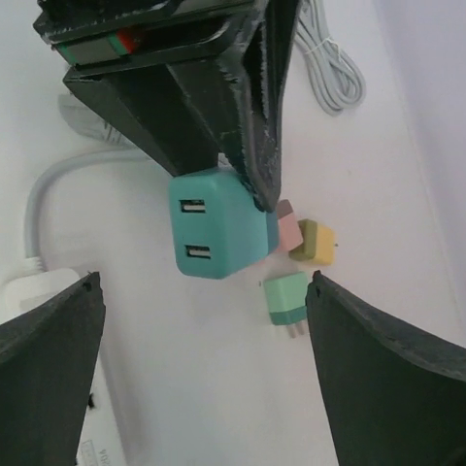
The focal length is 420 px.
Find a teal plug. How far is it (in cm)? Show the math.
Pixel: (222, 228)
Edge pixels: (217, 168), (230, 274)
Size in the image = sqrt((230 - 217)**2 + (274 - 168)**2) = 107 px
Physical size ~ 3.9 cm
Distance from the camera = focal length * physical size / size in the image = 420 * 3.9 / 107 = 15.3 cm
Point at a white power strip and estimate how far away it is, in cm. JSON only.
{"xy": [27, 291], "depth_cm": 26.3}
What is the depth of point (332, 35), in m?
0.563
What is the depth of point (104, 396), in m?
0.279
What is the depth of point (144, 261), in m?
0.345
